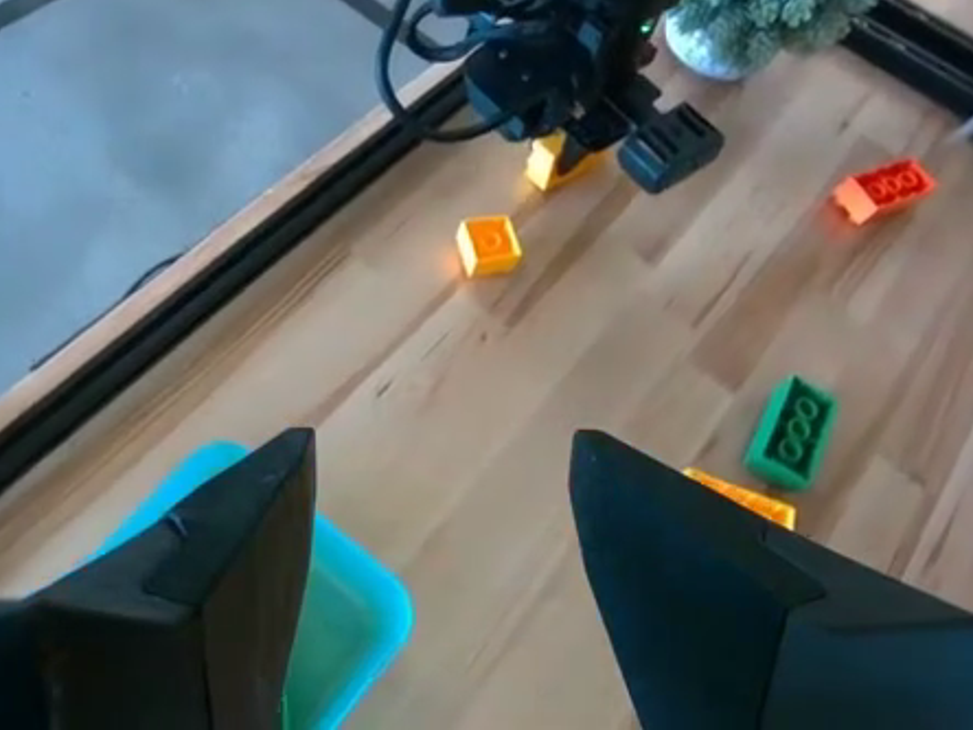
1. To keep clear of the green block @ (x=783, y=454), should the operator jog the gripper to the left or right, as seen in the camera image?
left
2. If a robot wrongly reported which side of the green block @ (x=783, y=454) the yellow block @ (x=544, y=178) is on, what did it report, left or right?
right
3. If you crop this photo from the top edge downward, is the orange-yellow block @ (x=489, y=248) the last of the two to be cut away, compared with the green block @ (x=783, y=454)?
no
